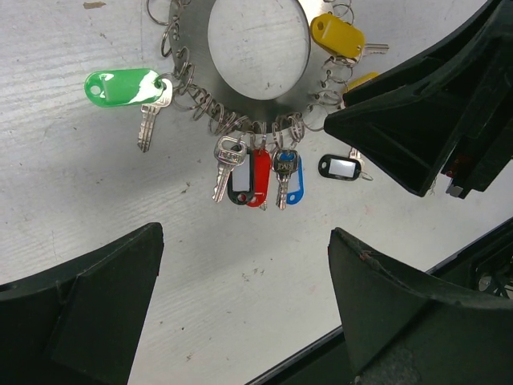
In pixel coordinates with the origin at the top-left and y increasing downward, which has the larger y value: the red tag @ [262, 158] or the yellow key @ [335, 35]?
[A] the yellow key
[B] the red tag
Answer:
B
Scanning the photo bottom row first and moving up, which gets encountered earlier, the red tag @ [262, 158] or the yellow key @ [335, 35]?
[A] the yellow key
[B] the red tag
Answer:
B
To slide the yellow key @ [335, 35] toward the centre of the photo, which side of it should I push, left or right?
[A] left
[B] right
Answer:
B
